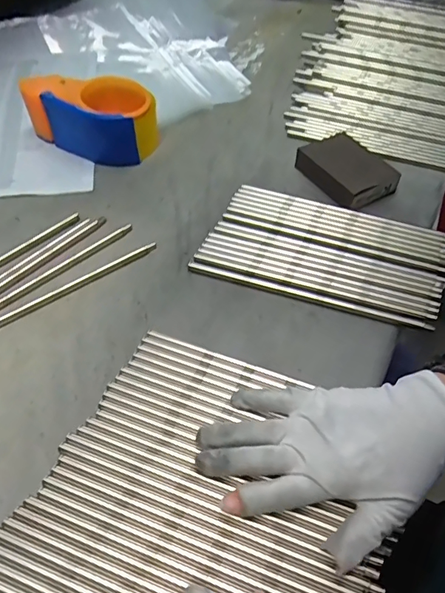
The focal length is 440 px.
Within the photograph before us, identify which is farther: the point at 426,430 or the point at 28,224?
the point at 28,224

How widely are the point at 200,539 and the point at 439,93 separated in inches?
23.98

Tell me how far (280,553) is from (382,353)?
183 mm

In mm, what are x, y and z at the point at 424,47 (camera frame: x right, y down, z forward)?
(284, -343, 644)

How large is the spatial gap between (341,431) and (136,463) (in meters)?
0.141

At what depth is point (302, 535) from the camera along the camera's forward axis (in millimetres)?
262

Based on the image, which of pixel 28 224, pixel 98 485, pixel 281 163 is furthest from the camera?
pixel 281 163

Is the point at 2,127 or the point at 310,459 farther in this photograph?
the point at 2,127

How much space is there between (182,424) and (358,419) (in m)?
0.125

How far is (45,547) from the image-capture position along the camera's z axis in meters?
0.265

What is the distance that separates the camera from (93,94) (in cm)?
53.0

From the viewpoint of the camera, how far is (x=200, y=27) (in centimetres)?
75.6

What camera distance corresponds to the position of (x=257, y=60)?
703mm

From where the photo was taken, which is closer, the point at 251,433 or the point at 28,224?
the point at 251,433

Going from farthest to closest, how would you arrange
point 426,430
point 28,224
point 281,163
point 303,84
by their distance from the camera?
point 303,84 → point 281,163 → point 28,224 → point 426,430

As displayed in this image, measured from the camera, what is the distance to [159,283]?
412mm

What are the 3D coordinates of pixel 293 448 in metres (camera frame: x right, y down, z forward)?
(0.047, 0.100, 0.276)

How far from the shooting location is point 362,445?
0.264 meters

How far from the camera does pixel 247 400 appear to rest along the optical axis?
31.7cm

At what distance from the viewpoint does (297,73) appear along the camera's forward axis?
64.9 cm

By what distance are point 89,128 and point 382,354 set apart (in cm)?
38.7

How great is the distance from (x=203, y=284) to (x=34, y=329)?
0.487 ft

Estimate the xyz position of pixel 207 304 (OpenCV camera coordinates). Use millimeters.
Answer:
(-12, 10, 395)
